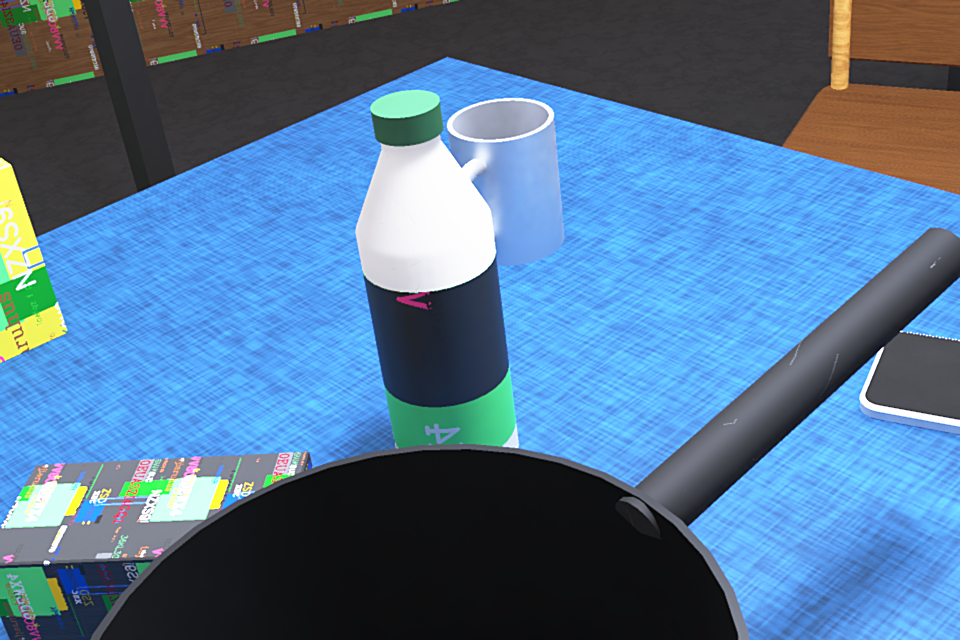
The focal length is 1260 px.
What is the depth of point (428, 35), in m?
3.901
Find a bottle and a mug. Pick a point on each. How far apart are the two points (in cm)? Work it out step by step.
Bottle: pixel (433, 285), depth ≈ 54.9 cm
Mug: pixel (513, 174), depth ≈ 75.5 cm
Offset in the image plane ≈ 8.3 cm
Depth offset = 75.5 − 54.9 = 20.6 cm
Distance = √(offset in the image plane² + depth offset²) = √(8.3² + 20.6²) = 22.2 cm
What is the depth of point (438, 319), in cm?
55.8
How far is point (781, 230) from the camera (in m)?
0.787
